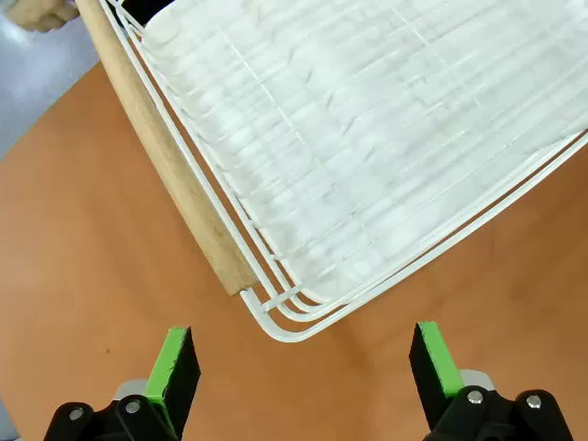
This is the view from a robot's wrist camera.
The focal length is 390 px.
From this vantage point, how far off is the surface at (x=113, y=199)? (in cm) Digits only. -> 32.9
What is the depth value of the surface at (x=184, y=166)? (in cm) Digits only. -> 17.7
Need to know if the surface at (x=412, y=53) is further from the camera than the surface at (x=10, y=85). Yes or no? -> no
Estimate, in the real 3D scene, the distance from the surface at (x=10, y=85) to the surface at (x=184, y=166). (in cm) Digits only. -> 186.3
